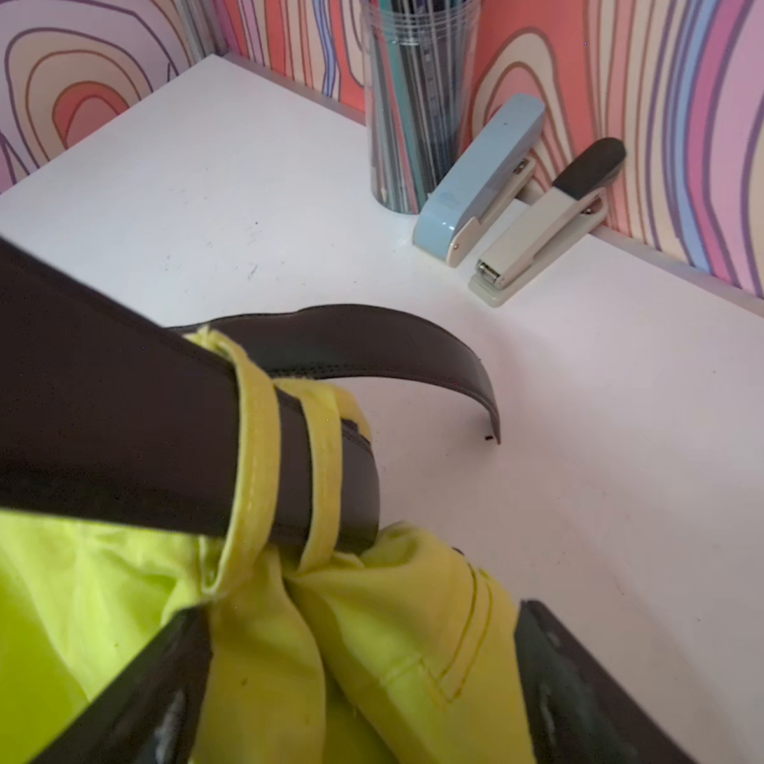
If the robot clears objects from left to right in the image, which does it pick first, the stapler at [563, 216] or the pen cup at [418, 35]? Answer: the pen cup
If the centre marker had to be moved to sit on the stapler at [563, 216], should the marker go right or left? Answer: right
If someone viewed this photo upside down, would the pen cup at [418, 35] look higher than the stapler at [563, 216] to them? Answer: no
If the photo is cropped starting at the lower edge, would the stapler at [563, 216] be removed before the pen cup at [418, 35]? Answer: yes
